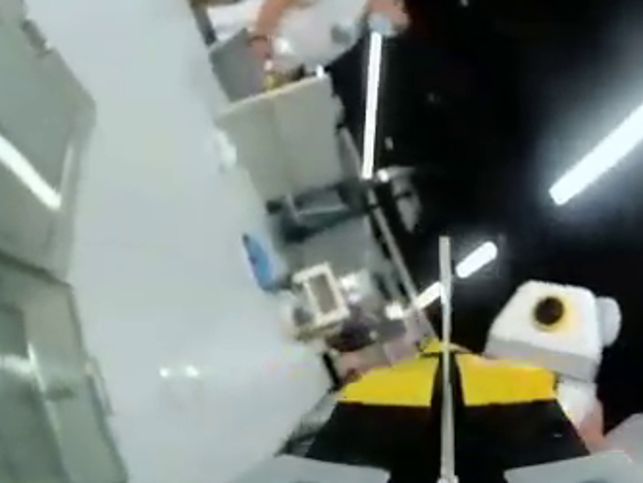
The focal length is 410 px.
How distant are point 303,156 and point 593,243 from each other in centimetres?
254.8

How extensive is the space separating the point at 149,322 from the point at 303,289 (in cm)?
96.3

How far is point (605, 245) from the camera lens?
261.0cm

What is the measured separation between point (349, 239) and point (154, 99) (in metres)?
5.153

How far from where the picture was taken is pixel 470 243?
467.3cm

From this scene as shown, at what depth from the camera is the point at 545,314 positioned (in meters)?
0.239

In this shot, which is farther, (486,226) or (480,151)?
(486,226)

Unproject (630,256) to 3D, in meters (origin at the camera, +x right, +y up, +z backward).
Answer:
(2.219, -0.189, -2.385)

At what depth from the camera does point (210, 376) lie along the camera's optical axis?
1.644 ft

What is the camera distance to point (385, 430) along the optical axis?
77 millimetres

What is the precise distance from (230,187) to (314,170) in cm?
54.6

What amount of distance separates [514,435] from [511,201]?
3.927 meters

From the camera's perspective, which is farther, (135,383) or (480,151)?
(480,151)

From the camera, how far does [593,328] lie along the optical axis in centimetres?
22.2

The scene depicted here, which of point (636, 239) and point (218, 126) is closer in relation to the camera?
point (218, 126)

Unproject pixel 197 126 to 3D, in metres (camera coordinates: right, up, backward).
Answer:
(-0.308, 0.258, -0.925)

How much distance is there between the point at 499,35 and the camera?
2.710 metres

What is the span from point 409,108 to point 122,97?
15.527ft

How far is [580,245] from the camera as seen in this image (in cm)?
287.7

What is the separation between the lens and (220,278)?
0.742 meters

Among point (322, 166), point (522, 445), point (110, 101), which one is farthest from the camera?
point (322, 166)

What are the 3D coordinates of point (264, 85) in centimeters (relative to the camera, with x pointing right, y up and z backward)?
(-25.5, 61.5, -158.4)

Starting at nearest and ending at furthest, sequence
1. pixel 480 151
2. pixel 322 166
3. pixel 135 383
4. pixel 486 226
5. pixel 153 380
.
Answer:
pixel 135 383
pixel 153 380
pixel 322 166
pixel 480 151
pixel 486 226
